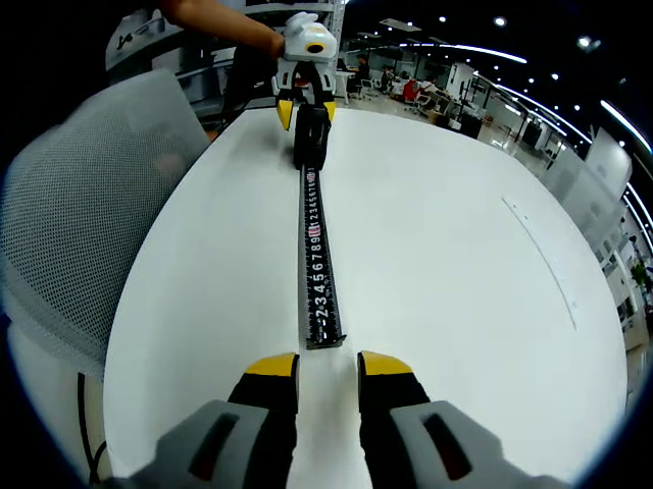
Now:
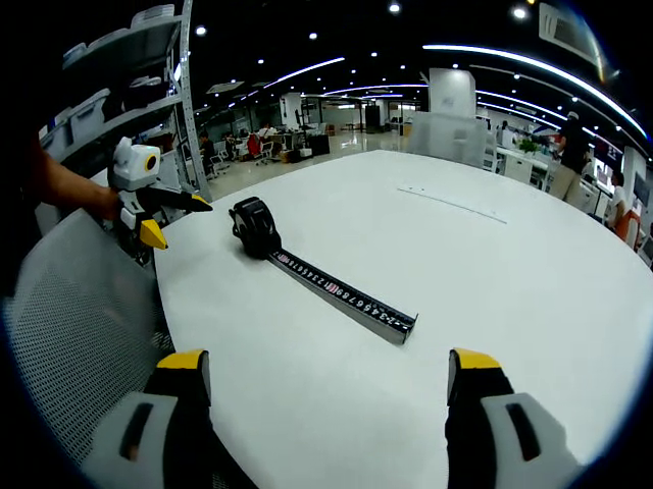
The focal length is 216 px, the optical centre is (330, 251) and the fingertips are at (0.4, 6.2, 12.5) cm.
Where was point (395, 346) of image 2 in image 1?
[299, 340]
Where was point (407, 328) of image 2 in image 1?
[323, 338]
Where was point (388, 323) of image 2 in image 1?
[313, 313]
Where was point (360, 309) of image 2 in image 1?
[310, 273]
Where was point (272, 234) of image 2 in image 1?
[320, 149]
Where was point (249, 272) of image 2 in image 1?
[275, 173]
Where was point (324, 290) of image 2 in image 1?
[305, 229]
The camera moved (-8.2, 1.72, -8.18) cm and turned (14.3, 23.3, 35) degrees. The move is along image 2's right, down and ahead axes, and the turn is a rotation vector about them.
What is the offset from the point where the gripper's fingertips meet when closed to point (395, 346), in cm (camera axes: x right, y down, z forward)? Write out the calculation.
Same point in image 1: (299, 340)
Lens distortion: small
With the camera's turn undone = (299, 340) rotated by (-14.3, -23.3, -35) degrees = (288, 455)
Shift in y = 455 − 346 = 109 px
Pixels from centre = 455 − 251 = 204 px
Depth = (focal length × move down − pixels from centre × move ahead) / shift = (216 × 1.72 − 204 × (-8.18)) / 109 = (371.52 − (-1668.72)) / 109 = 2040.24 / 109 = 18.7 cm
Right of the camera ≈ 6.2 cm
Down from the camera ≈ 9.2 cm
Offset = (right, down, depth) − fingertips = (6.2, 9.2, 18.7) − (0.4, 6.2, 12.5) = (5.8, 3.0, 6.2) cm
Would the fingertips close on that exact spot? no
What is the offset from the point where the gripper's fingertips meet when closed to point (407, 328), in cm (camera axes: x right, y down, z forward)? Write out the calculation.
Same point in image 1: (323, 338)
Lens distortion: small
With the camera's turn undone = (323, 338) rotated by (-14.3, -23.3, -35) degrees = (310, 427)
Shift in y = 427 − 328 = 99 px
Pixels from centre = 427 − 251 = 176 px
Depth = (focal length × move down − pixels from centre × move ahead) / shift = (216 × 1.72 − 176 × (-8.18)) / 99 = (371.52 − (-1439.68)) / 99 = 1811.2 / 99 = 18.3 cm
Right of the camera ≈ 7.1 cm
Down from the camera ≈ 7.2 cm
Offset = (right, down, depth) − fingertips = (7.1, 7.2, 18.3) − (0.4, 6.2, 12.5) = (6.7, 1.0, 5.8) cm
Would the fingertips close on that exact spot? no
